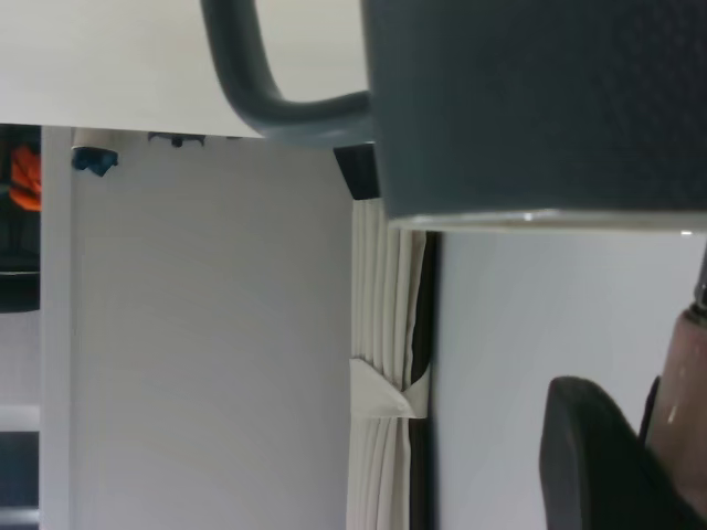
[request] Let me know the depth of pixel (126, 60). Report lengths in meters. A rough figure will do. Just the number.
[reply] 0.36
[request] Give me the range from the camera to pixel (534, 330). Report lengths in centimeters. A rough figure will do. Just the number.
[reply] 76
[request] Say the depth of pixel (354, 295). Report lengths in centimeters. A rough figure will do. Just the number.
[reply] 132
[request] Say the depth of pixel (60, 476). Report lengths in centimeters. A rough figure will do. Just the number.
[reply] 123
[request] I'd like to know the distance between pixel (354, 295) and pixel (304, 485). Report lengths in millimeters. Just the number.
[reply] 382
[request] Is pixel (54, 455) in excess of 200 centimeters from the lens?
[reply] No.
